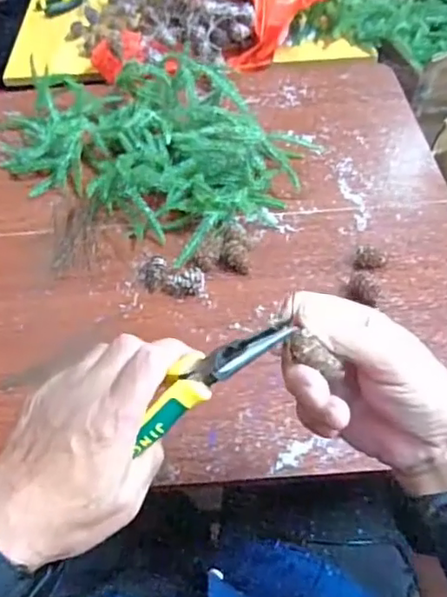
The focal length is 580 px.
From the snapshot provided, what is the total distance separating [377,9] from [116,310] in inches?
26.96

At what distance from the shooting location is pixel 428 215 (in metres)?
0.63

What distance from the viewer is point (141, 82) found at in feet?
2.40

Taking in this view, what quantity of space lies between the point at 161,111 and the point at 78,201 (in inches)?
5.89

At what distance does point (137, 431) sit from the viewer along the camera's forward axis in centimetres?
33.8

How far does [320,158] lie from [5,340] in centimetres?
40.6

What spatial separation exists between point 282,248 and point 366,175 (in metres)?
0.15

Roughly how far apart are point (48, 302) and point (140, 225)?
12.7 centimetres

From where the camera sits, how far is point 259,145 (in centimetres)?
63.5

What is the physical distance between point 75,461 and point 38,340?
0.26 metres

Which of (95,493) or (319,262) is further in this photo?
(319,262)

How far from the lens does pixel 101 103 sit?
741 mm

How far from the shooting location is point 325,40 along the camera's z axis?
91.7 centimetres

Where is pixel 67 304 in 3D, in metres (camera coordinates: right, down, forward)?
(-0.155, 0.006, 0.577)

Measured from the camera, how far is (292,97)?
0.77 m

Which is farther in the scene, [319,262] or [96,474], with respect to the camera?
[319,262]

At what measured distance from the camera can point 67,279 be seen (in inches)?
23.39

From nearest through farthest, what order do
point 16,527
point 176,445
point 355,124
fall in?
point 16,527
point 176,445
point 355,124

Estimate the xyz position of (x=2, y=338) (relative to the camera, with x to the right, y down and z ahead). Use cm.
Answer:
(-21.1, 3.8, 55.6)

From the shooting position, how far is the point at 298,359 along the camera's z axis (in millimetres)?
321

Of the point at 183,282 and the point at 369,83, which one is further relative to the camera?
the point at 369,83

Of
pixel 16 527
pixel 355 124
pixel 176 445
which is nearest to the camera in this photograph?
pixel 16 527

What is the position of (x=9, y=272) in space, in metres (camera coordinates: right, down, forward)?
(-0.221, -0.027, 0.598)
